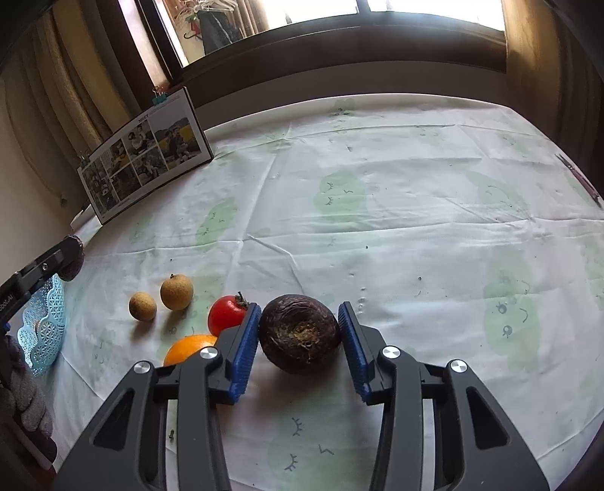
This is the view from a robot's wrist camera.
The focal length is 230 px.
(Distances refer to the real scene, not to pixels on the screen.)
Determine the distance from point (439, 311) to point (156, 311).
about 21.1 centimeters

Is point (376, 367) in front of point (444, 308), as seen from the camera? Write 1 for yes and 0 for no.
1

In this image, which is closer: point (156, 311) or point (207, 240)?
point (156, 311)

What's the range from the camera to point (289, 421)?
about 9.7 centimeters

